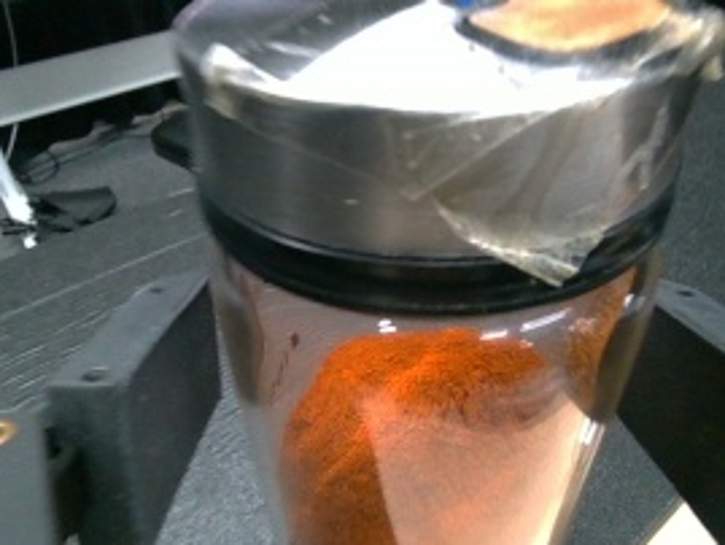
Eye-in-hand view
Query: At what distance from the camera does the surface at (60, 47) appear? Round it. Spell it out.
Result: six feet
Query: Range to the surface at (138, 98)? Round it. Spell it out.
Result: seven feet
Query: Please compute the straight-line distance between the surface at (47, 341) and the surface at (125, 28). Round it. Spell it out.
Result: six feet
